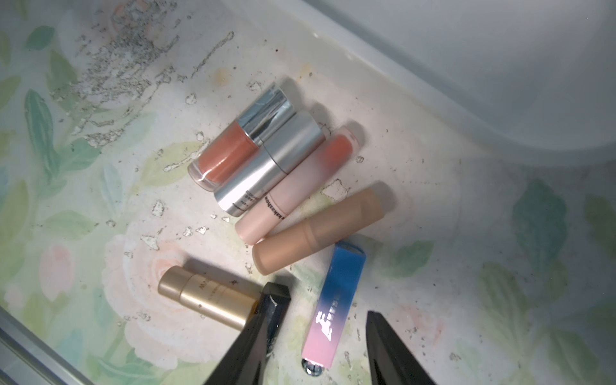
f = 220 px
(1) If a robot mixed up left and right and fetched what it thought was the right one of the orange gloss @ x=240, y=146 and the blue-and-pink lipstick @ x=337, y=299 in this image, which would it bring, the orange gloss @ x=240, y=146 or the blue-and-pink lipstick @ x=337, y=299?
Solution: The orange gloss
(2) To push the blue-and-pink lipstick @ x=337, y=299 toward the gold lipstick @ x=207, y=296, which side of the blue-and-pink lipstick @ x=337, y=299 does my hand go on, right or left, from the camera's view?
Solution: Right
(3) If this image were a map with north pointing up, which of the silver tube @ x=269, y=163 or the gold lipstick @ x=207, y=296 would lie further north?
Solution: The silver tube
